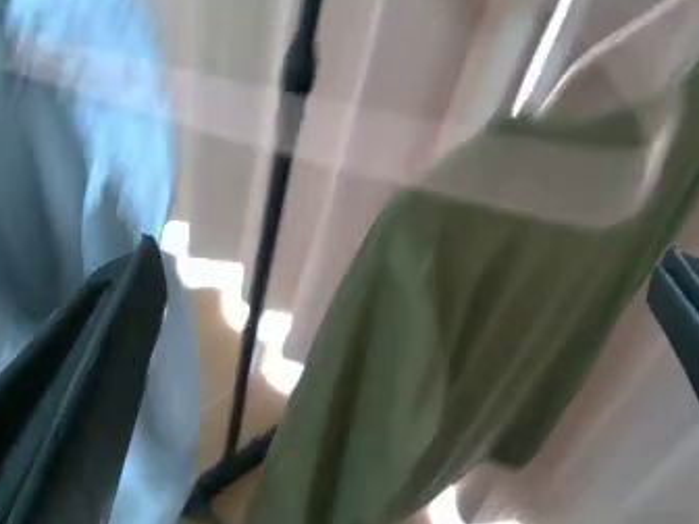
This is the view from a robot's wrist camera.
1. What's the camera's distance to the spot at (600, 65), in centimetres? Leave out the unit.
63.2
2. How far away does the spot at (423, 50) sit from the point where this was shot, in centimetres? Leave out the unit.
74.3
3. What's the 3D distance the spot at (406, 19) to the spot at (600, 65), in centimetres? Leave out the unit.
21.4
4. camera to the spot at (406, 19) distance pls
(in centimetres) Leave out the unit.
73.4
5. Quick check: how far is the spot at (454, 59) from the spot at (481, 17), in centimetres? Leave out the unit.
5.4
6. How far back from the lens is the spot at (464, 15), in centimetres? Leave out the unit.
69.1
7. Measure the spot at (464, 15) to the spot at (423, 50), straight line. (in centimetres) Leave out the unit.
6.6
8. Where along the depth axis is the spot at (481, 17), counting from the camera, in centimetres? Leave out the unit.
68.7
